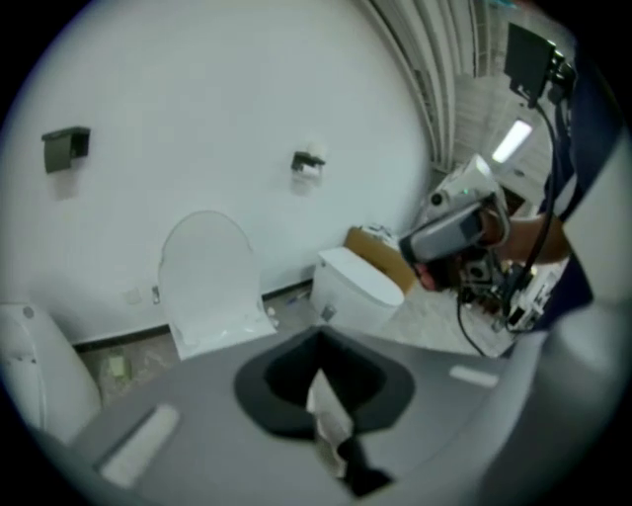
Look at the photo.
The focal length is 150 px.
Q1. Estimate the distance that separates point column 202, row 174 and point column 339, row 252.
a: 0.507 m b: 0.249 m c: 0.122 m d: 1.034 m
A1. d: 1.034 m

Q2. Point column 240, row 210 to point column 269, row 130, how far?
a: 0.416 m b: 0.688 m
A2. a: 0.416 m

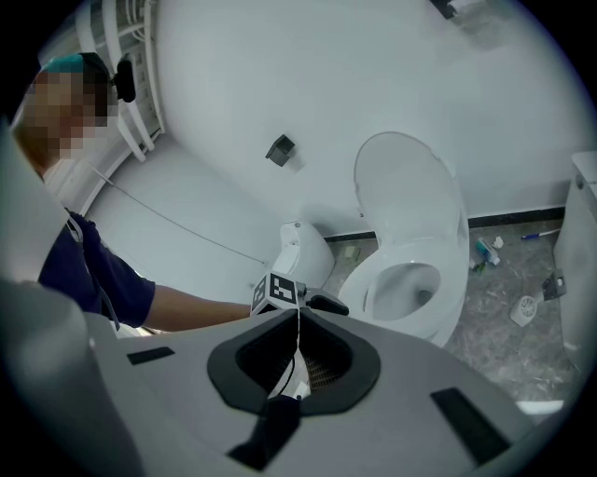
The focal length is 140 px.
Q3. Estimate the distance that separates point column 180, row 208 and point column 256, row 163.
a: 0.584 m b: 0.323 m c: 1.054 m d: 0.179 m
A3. c: 1.054 m

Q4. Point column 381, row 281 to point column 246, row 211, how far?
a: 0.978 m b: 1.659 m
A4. b: 1.659 m

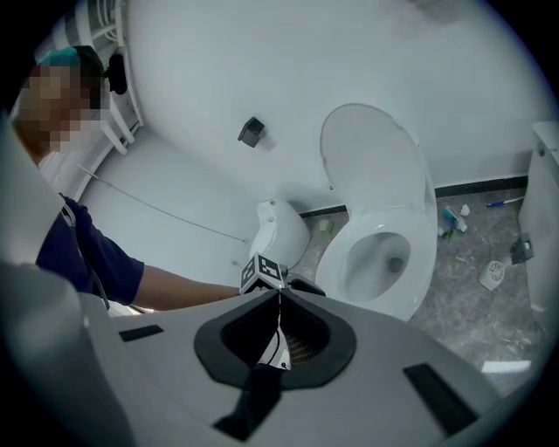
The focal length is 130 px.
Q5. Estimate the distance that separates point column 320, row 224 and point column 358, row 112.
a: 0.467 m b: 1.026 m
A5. b: 1.026 m

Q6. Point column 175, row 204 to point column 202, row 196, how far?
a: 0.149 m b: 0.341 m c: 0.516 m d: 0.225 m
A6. b: 0.341 m

